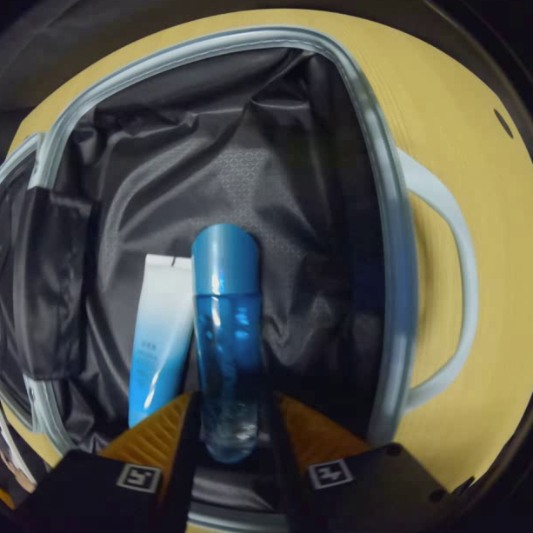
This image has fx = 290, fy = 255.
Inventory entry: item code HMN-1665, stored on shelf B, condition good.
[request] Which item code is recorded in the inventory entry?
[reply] The recorded item code is HMN-1665.
[request] Where along the depth axis is the blue bottle seen at x=225, y=324, counting from the camera? Use a full sentence.
[reply] The estimated depth of the blue bottle seen at x=225, y=324 from the camera is 13.9 cm.
[request] Does the blue bottle seen at x=225, y=324 have a width larger than 1.5 cm?
[reply] yes
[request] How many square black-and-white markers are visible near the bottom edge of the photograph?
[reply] Two square black-and-white markers are visible.
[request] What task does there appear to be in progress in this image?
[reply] The gripper appears to be placing a bottle into an open bag or removing it from there.
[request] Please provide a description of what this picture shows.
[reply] The picture shows an open bag with a dark lining and a pale handle on a yellow surface, with a blue bottle and a white-and-blue tube inside it and gripper fingers at the bottom edge.
